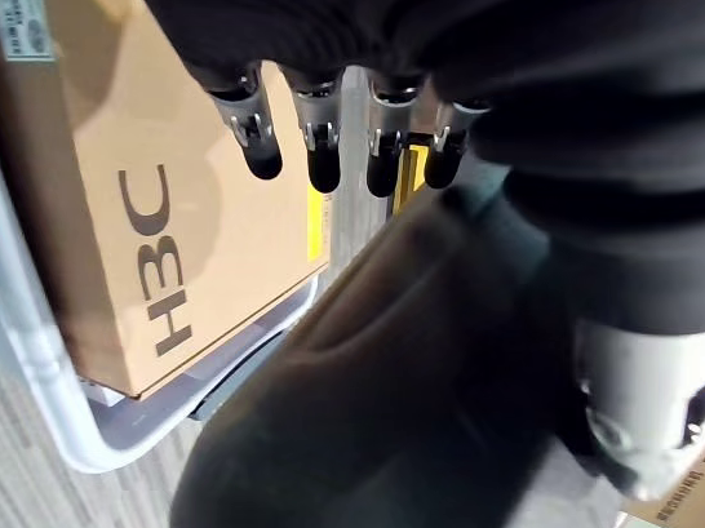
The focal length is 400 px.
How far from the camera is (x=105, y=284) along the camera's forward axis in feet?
0.903

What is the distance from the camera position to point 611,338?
0.069 m

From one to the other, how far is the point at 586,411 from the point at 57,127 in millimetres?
302

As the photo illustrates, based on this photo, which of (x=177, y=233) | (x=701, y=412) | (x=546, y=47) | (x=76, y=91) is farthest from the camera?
(x=177, y=233)

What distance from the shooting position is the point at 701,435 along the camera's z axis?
2.93 inches

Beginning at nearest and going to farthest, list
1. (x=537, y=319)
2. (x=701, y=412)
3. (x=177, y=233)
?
(x=701, y=412) → (x=537, y=319) → (x=177, y=233)

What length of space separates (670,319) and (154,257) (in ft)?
1.030

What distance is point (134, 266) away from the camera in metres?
0.290

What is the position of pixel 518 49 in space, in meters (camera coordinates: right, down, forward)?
(0.020, -0.026, 0.049)

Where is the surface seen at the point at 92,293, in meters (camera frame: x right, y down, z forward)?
(-0.183, 0.021, 0.282)

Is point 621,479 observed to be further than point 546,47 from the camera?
Yes

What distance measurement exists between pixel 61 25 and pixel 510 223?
265mm

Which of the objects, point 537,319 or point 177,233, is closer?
point 537,319

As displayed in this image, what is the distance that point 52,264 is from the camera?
287 mm

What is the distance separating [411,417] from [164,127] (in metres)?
0.290

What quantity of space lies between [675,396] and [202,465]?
9.9 cm

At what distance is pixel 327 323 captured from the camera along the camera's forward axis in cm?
11.2

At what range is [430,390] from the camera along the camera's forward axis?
0.091 metres

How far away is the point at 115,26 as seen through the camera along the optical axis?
0.254 meters

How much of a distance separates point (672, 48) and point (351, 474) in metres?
0.085

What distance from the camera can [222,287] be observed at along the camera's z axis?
14.81 inches

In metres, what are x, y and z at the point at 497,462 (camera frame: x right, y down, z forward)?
(0.031, 0.042, 0.082)

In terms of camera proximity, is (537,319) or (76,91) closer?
(537,319)
